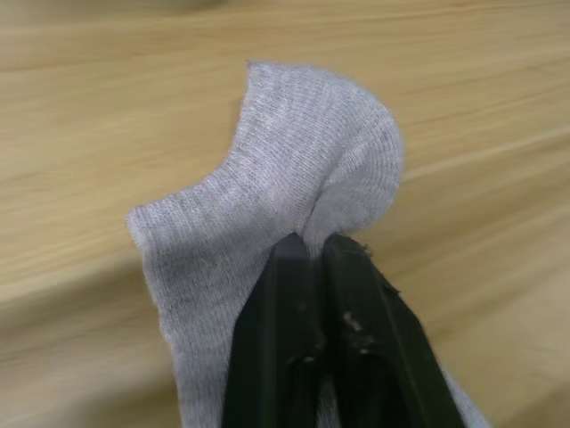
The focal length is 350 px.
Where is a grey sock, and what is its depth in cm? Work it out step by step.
Location: (312, 167)
Edges: (163, 333), (355, 85)
Size in the image = sqrt((355 - 163)^2 + (333 - 85)^2) = 314 px
Actual size ≈ 8.6 cm
Distance = focal length * actual size / size in the image = 350 * 8.6 / 314 = 9.6 cm
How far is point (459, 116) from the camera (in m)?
0.14
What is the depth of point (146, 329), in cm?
8.4
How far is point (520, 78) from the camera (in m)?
0.16
